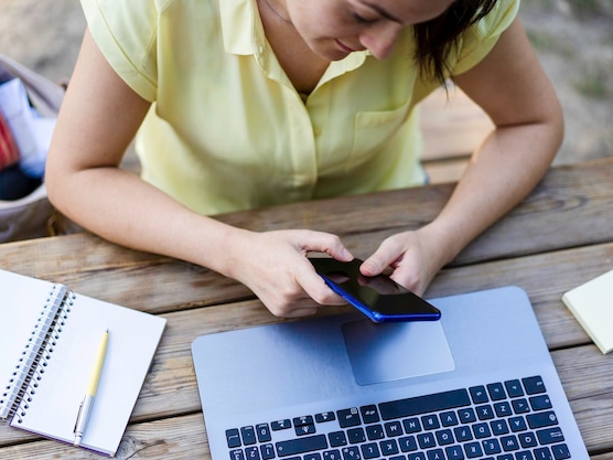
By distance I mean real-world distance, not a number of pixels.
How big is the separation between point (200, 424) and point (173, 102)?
0.44m

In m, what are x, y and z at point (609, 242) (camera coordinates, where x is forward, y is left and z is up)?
(1.13, -0.45, -0.02)

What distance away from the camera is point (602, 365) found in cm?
102

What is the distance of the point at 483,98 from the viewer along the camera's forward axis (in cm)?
117

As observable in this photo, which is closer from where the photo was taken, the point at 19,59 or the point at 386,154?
the point at 386,154

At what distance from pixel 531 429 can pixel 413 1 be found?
21.6 inches

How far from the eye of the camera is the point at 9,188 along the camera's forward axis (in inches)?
51.5

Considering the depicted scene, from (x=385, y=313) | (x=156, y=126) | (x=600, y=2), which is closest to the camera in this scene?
(x=385, y=313)

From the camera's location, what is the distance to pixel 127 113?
1030 millimetres

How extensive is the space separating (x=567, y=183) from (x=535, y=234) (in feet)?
0.39

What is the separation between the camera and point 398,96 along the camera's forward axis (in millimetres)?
1116

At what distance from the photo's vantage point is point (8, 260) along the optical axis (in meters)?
1.03

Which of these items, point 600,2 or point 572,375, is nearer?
point 572,375

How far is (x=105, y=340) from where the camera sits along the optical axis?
3.16 feet

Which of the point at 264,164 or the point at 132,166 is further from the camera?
the point at 132,166

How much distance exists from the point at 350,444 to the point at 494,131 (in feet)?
1.87

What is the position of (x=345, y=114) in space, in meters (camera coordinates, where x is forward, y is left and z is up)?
(1.09, -0.06, 0.17)

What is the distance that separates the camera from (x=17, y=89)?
51.7 inches

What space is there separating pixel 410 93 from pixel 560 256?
1.07ft

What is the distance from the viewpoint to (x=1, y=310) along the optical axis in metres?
0.98

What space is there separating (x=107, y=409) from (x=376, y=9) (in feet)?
1.86

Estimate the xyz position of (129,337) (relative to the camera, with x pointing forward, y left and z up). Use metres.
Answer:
(0.98, 0.23, -0.14)

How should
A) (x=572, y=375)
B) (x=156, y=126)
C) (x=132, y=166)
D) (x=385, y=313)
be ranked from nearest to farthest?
(x=385, y=313) → (x=572, y=375) → (x=156, y=126) → (x=132, y=166)
